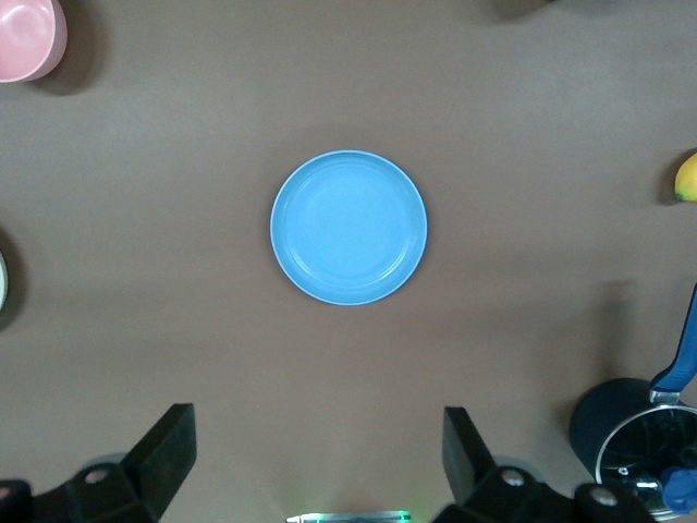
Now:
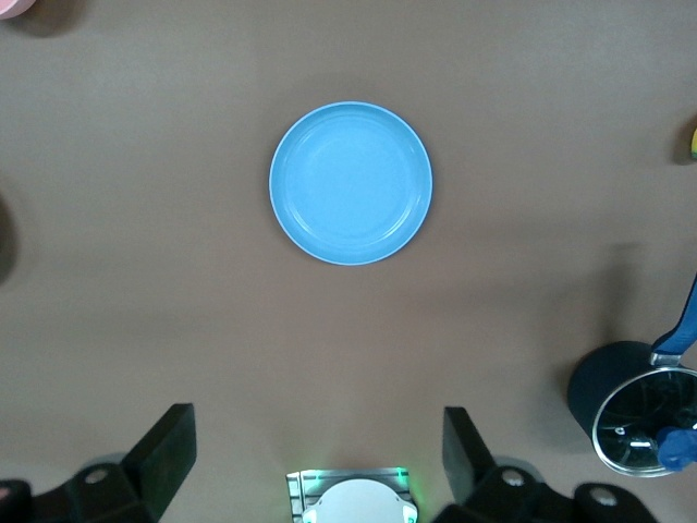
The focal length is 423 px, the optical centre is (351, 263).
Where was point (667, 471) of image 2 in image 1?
[674, 514]
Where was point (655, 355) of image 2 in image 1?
[653, 392]
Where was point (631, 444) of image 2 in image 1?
[637, 484]
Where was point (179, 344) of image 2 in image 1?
[180, 384]
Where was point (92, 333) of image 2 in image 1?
[95, 374]
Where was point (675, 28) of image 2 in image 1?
[650, 81]
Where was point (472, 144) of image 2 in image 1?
[464, 188]
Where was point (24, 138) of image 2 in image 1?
[39, 187]
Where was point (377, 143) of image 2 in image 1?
[373, 188]
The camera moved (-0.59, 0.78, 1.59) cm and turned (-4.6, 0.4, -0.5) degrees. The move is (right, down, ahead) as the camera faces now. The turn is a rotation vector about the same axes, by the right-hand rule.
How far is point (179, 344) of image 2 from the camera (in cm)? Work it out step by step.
Match in image 1: (180, 384)
Lens distortion: small
With the camera's turn undone = (180, 384) rotated by (4.6, -0.4, 0.5) degrees = (179, 347)
Shift in y = 347 - 344 = 3 px, too small to triangulate
Estimated depth ≈ 60.0 cm
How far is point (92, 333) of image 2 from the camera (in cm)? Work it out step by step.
Match in image 1: (95, 374)
Lens distortion: small
With the camera's turn undone = (95, 374) rotated by (4.6, -0.4, 0.5) degrees = (95, 337)
Shift in y = 337 - 333 = 4 px, too small to triangulate
Estimated depth ≈ 59.5 cm
